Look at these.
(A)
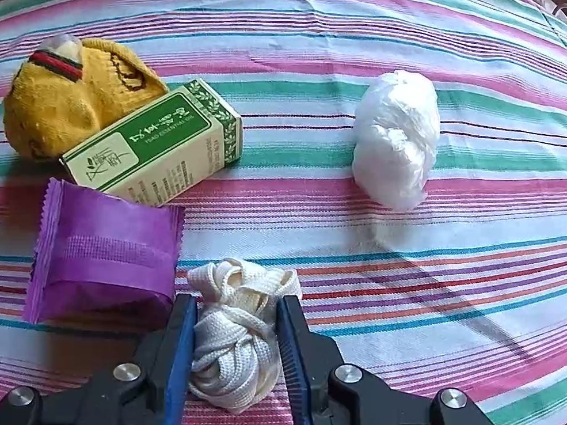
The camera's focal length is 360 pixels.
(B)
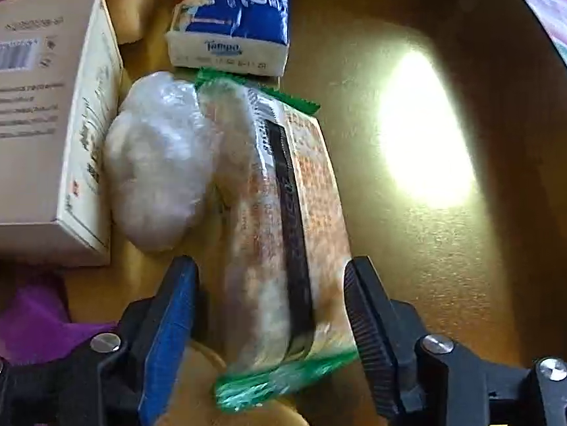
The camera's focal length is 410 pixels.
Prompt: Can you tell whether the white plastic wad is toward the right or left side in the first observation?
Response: right

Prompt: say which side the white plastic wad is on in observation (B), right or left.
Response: left

